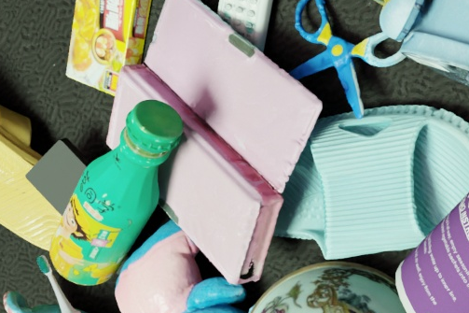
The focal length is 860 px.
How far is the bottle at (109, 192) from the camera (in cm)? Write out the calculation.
Edge pixels: (169, 105), (65, 280)
Physical size parallel to the image plane ≈ 17.5 cm
Size in the image = √((169 − 65)² + (280 − 105)²) = 204 px
Depth = focal length × physical size ÷ size in the image = 860 × 17.5 ÷ 204 = 73.8 cm
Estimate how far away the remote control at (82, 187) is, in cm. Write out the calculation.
Edge pixels: (65, 140), (65, 278)
Physical size parallel to the image plane ≈ 13.4 cm
Size in the image = 278 − 140 = 138 px
Depth = focal length × physical size ÷ size in the image = 860 × 13.4 ÷ 138 = 83.5 cm
